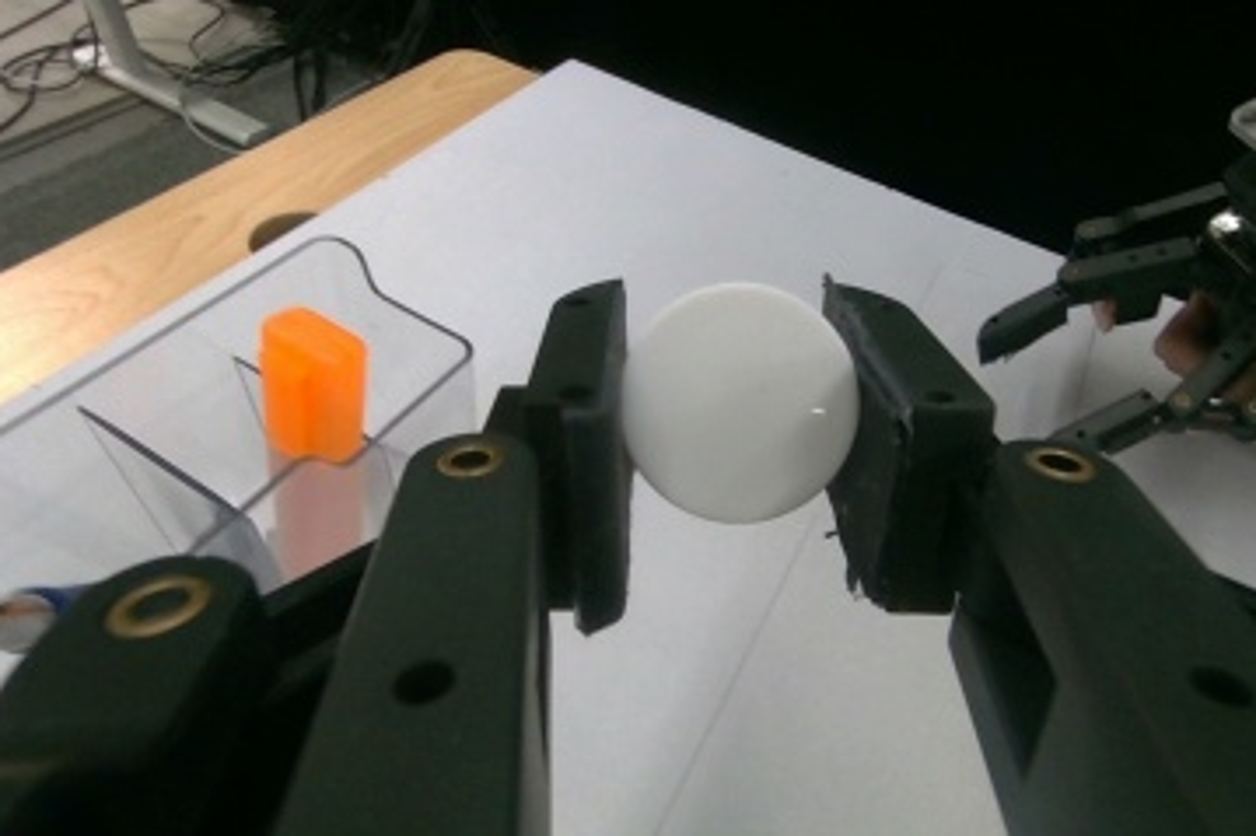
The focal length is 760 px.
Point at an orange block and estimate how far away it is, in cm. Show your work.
Location: (309, 383)
Edge pixels: (264, 386), (365, 386)
Size in pixels = 365 − 264 = 101 px
Actual size ≈ 2.4 cm
Distance = focal length × actual size / size in pixels = 760 × 2.4 / 101 = 18.1 cm
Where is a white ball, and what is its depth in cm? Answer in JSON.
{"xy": [736, 400], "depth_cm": 9.2}
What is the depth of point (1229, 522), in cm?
35.3
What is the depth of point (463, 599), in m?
0.058
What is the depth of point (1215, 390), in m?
0.276
